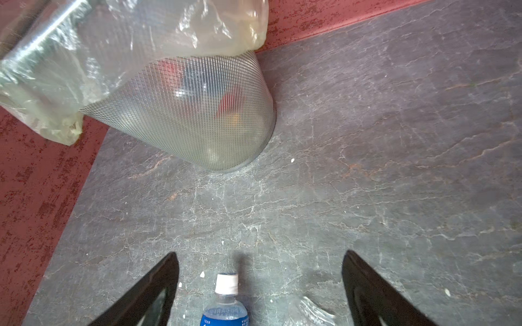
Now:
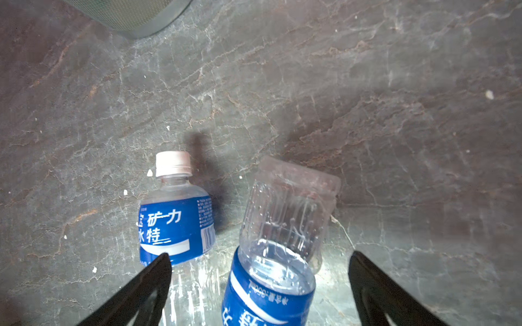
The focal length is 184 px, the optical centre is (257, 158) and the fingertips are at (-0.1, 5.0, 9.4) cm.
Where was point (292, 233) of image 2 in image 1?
out of view
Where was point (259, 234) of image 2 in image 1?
out of view
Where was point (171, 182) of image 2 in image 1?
[225, 300]
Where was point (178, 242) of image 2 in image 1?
out of view
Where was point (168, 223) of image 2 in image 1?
out of view
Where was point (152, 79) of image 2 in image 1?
[217, 203]
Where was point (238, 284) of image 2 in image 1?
out of view
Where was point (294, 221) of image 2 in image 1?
out of view
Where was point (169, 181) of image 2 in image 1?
[223, 298]
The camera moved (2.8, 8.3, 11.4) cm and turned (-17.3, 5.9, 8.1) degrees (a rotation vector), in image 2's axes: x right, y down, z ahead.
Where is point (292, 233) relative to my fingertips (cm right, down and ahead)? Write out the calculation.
In image 1: out of view, so can't triangulate
Estimated depth ≈ 11.3 cm
Right of the camera ≈ 2.1 cm
Down from the camera ≈ 4.3 cm
Offset = (right, down, depth) - fingertips = (2.1, 4.3, 11.3) - (-0.1, 5.0, 9.4) = (2.2, -0.7, 1.9) cm
Between the fingers? no
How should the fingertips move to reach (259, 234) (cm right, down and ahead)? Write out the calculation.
In image 1: out of view, so can't triangulate
Estimated depth ≈ 12.2 cm
Right of the camera ≈ 0.1 cm
Down from the camera ≈ 4.8 cm
Offset = (right, down, depth) - fingertips = (0.1, 4.8, 12.2) - (-0.1, 5.0, 9.4) = (0.2, -0.2, 2.8) cm
Between the fingers? no
